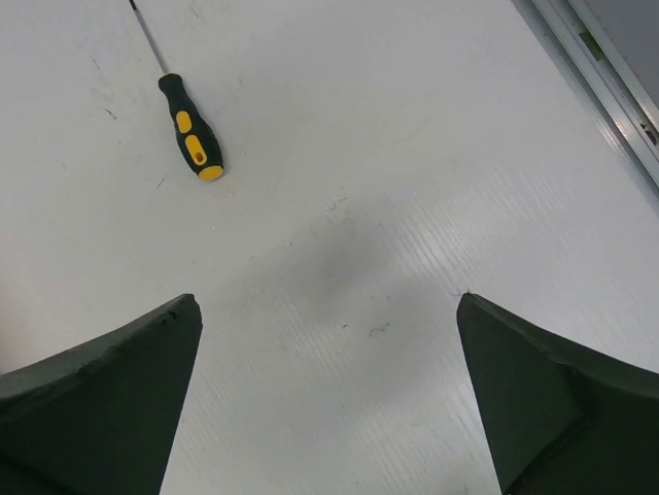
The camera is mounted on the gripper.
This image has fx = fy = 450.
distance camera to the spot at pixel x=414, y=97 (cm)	31.8
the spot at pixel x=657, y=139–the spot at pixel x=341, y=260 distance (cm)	23.8
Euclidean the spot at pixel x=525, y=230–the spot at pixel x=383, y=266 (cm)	10.2
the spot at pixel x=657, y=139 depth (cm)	30.7
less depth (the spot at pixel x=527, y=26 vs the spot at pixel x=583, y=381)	spot at pixel x=583, y=381
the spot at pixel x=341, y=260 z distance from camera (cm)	32.1
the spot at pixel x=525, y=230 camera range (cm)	30.7
